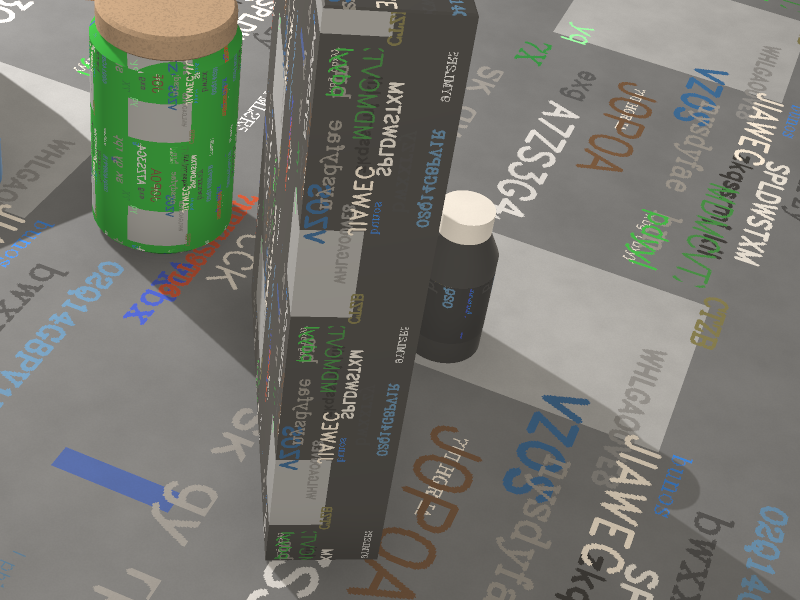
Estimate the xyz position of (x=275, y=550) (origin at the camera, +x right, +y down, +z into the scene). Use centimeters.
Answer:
(-5.8, 11.8, 66.4)

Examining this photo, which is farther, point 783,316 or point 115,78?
point 783,316

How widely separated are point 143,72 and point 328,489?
9.75 inches

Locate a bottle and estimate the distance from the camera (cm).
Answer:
(459,279), 74.5 cm

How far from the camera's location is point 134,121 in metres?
0.757

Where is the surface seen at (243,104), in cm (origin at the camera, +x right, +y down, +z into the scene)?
(-10.5, -13.1, 95.0)

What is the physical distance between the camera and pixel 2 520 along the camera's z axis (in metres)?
0.667

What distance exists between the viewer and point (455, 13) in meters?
0.481

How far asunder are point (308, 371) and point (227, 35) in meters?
0.240

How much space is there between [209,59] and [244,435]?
7.82 inches

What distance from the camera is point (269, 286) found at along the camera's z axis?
677 millimetres

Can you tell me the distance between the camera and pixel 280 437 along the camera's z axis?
61.2 cm

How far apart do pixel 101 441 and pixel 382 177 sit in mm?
264

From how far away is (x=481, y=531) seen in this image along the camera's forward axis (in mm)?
699

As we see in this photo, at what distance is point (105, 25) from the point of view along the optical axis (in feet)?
2.414

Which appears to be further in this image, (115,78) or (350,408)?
(115,78)

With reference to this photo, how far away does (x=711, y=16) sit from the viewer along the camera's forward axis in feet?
3.691
